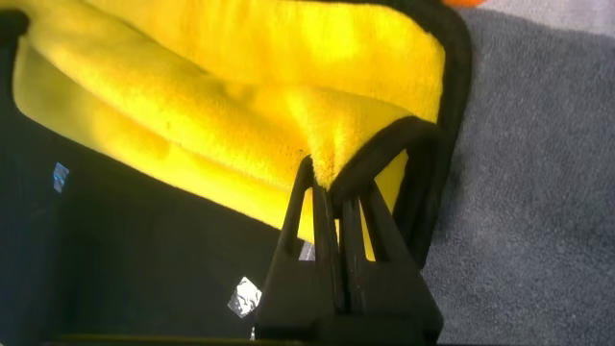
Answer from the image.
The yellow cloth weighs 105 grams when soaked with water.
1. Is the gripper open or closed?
It looks closed, with its tips pinched on some fabric.
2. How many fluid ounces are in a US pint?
16 fluid ounces
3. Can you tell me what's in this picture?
A dark gripper is pinching a yellow cloth with a black border over a dark surface, with a grey cloth on the right and small shiny silvery pieces nearby.
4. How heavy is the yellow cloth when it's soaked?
It weighs 105 grams when soaked.
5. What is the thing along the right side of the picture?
A grey cloth
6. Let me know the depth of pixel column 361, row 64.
6.1 inches
